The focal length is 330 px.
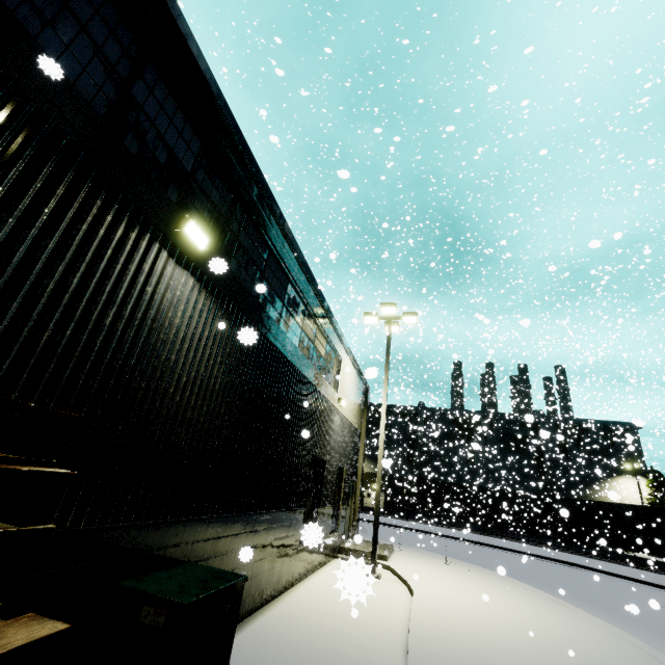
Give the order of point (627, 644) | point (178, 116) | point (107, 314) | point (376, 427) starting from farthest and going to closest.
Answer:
point (376, 427) → point (627, 644) → point (178, 116) → point (107, 314)

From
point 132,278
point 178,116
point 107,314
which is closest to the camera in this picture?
point 107,314

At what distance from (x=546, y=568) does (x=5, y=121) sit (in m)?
26.7

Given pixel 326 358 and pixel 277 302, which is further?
pixel 326 358

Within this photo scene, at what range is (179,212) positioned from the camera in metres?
4.68

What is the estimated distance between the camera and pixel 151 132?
4.36 metres

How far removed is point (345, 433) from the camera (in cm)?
1456

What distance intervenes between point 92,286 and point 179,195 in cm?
207

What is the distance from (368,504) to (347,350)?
146 ft

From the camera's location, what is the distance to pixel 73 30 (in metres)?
3.40

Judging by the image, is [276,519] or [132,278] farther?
[276,519]

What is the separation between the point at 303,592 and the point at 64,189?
9978 mm

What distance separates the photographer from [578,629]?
27.1ft

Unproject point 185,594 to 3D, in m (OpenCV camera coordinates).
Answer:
(-1.50, 2.67, 3.39)

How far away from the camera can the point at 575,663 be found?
20.2 ft

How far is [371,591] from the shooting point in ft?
4.23

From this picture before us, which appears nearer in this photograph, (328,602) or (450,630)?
(450,630)

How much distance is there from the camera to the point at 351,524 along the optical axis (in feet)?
52.9

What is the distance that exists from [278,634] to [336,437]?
7122 millimetres

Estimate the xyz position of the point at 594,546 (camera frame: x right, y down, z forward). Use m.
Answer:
(24.40, 19.86, 30.92)

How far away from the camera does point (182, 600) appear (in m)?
3.25

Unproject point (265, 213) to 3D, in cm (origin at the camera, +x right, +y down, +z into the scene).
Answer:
(-144, -255, 713)

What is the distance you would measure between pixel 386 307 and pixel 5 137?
1256 centimetres
